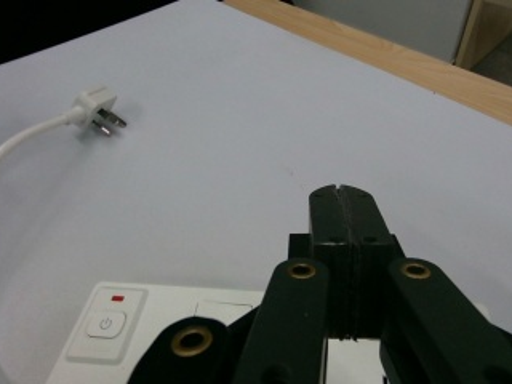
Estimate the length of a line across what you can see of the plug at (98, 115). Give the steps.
Physical size ≈ 4.0 cm
Opposite edges: (89, 89), (105, 134)
Size in the image = √((105 − 89)² + (134 − 89)²) = 48 px
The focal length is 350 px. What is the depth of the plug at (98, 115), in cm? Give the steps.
Depth = focal length × physical size ÷ size in the image = 350 × 4.0 ÷ 48 = 29.2 cm
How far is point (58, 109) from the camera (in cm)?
34.4
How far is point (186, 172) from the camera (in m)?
0.282
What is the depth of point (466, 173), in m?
0.271
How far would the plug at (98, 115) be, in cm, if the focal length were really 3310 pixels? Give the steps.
Depth = focal length × physical size ÷ size in the image = 3310 × 4.0 ÷ 48 = 275.8 cm
